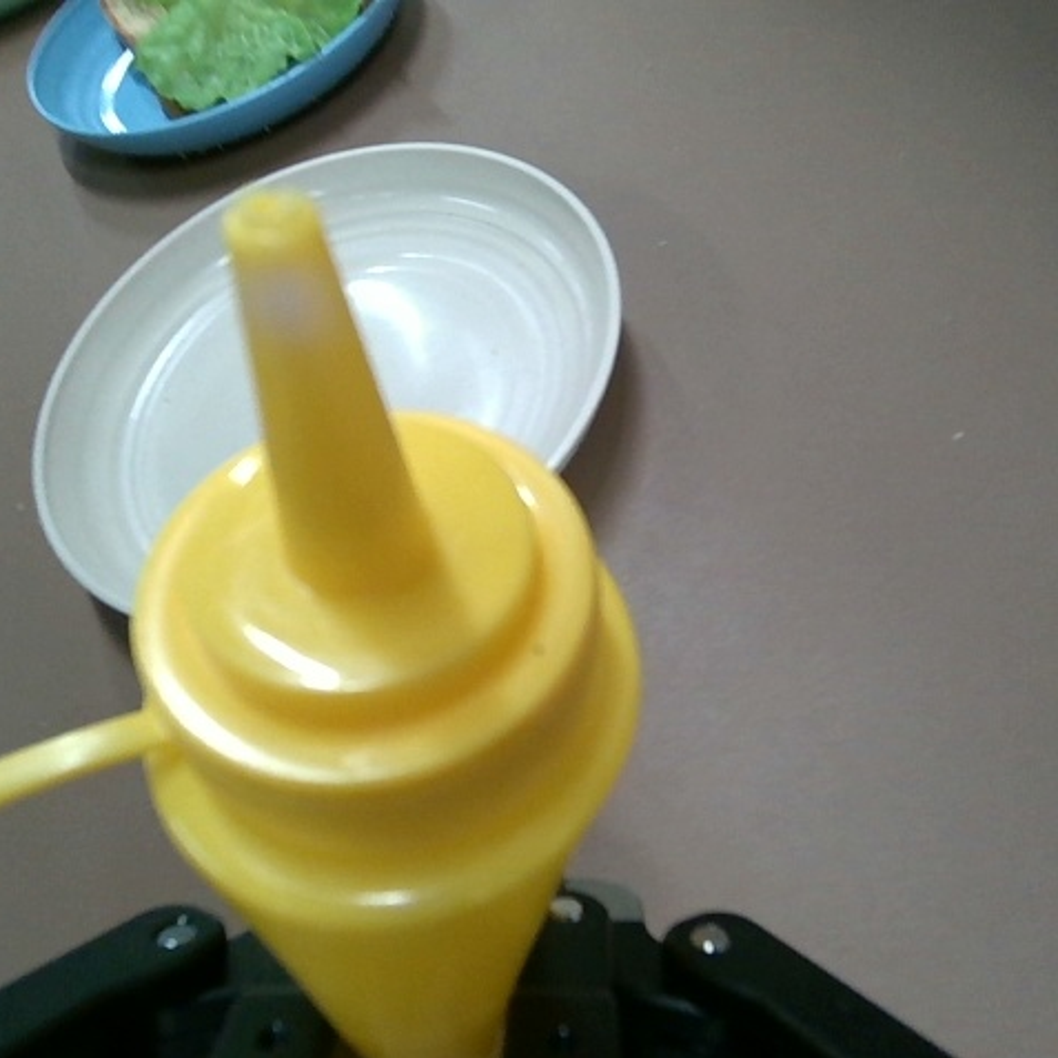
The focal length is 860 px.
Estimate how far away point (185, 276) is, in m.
0.327
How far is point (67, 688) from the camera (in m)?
0.263
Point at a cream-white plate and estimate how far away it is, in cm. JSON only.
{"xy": [473, 260], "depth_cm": 30.7}
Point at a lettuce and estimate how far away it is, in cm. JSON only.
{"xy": [211, 49], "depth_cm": 37.5}
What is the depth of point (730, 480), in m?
0.248
